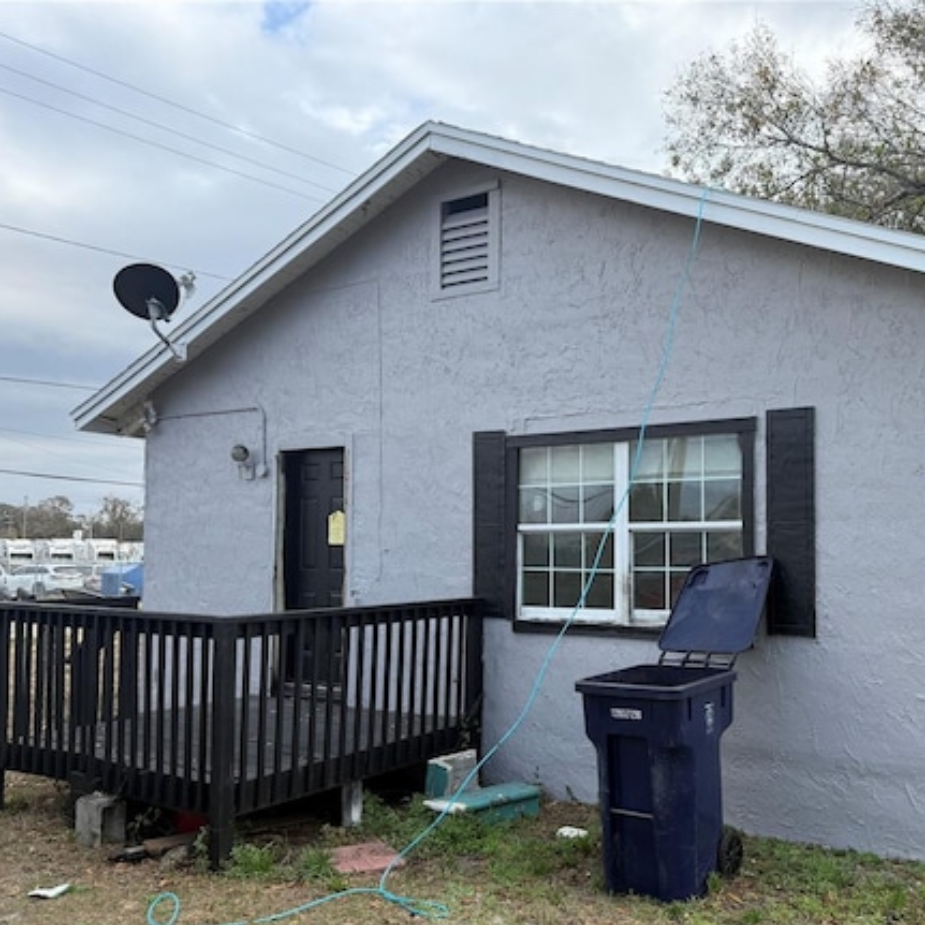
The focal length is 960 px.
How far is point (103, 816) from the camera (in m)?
5.727
